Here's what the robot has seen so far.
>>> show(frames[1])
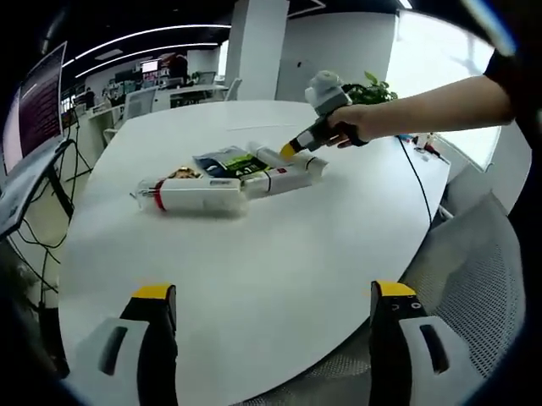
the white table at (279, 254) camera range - 8.5 inches
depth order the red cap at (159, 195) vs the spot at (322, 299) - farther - The red cap at (159, 195)
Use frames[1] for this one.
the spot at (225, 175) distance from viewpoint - 12.7 inches
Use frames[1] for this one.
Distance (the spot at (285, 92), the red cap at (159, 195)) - 152.4 inches
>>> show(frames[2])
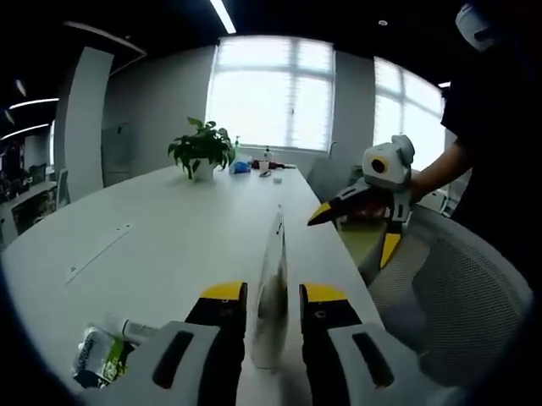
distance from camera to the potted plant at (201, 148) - 33.0 inches
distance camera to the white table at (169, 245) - 13.8 inches
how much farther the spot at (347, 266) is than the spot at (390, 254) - 6.7 inches
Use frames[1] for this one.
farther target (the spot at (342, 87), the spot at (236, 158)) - The spot at (236, 158)
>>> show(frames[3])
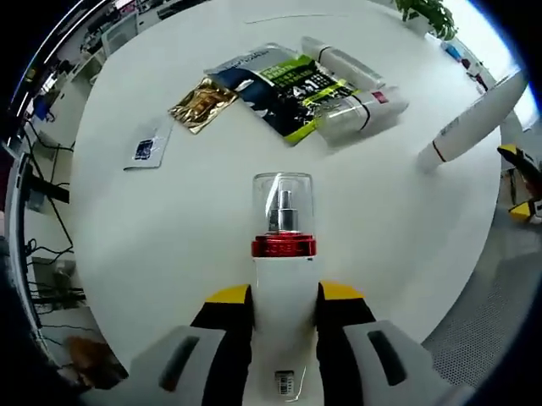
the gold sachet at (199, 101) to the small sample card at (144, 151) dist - 3.3 inches
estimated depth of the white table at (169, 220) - 5.4 inches
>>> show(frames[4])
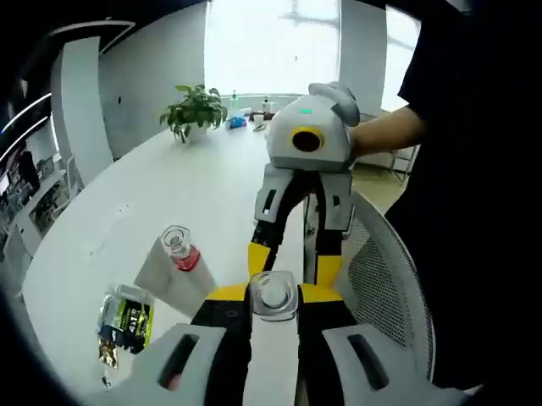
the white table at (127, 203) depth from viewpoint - 19.6 inches
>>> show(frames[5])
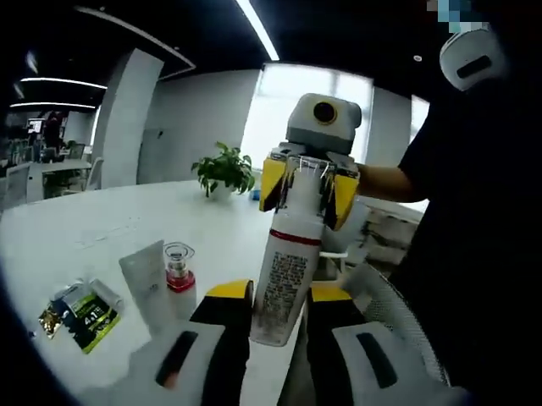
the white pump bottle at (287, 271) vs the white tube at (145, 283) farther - The white tube
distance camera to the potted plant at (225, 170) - 38.8 inches
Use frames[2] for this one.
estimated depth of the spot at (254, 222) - 20.1 inches
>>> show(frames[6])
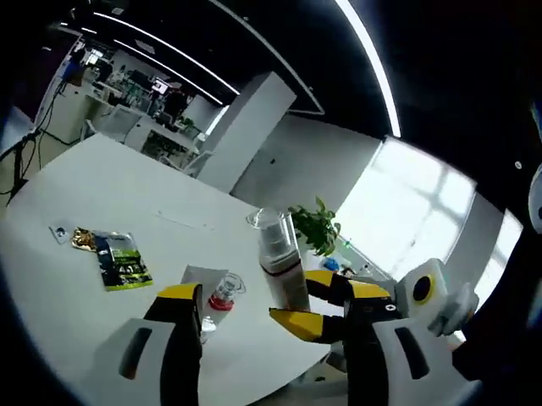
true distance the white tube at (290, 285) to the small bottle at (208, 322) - 5.7 inches
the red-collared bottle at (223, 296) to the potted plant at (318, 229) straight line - 34.5 inches
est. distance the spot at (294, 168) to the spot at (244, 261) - 112.4 inches
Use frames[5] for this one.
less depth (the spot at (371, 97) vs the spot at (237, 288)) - The spot at (237, 288)
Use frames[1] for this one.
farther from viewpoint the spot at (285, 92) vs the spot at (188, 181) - The spot at (285, 92)
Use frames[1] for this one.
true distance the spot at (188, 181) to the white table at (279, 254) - 6.5 inches
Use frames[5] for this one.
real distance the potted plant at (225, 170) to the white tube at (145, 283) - 35.9 inches
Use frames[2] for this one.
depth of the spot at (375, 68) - 75.5 inches
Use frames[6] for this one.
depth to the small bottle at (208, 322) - 7.2 inches
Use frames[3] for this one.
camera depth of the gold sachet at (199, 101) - 6.5 inches
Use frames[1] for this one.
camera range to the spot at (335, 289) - 7.2 inches
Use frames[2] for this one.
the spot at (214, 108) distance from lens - 87.5 inches
